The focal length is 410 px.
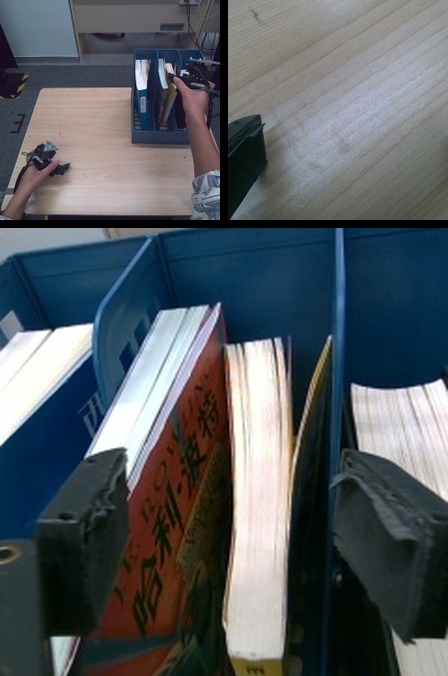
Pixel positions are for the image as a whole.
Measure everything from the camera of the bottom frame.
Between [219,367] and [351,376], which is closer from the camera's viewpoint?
[219,367]

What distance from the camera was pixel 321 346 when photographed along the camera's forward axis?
0.712 feet

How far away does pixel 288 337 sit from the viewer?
0.216 meters

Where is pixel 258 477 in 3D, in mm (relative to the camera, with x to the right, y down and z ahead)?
(12, 9, 144)

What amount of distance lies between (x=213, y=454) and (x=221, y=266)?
90 mm

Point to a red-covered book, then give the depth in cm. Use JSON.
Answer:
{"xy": [176, 509], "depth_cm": 15.6}

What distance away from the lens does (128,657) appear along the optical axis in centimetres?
11.8

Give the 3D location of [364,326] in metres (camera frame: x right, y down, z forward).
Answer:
(0.068, -0.062, 0.202)

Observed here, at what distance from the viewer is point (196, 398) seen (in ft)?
0.549

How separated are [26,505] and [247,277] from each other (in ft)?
0.474

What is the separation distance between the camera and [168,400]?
0.478ft

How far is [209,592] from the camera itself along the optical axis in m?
0.205

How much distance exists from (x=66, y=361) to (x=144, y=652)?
12.7 centimetres

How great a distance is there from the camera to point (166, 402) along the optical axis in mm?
145

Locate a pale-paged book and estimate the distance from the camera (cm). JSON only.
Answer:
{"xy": [258, 509], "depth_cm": 13.5}

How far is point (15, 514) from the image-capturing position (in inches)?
6.21

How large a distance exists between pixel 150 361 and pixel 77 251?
8.6cm

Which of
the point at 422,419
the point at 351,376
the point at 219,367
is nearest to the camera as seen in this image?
the point at 422,419

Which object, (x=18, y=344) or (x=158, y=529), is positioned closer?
(x=158, y=529)
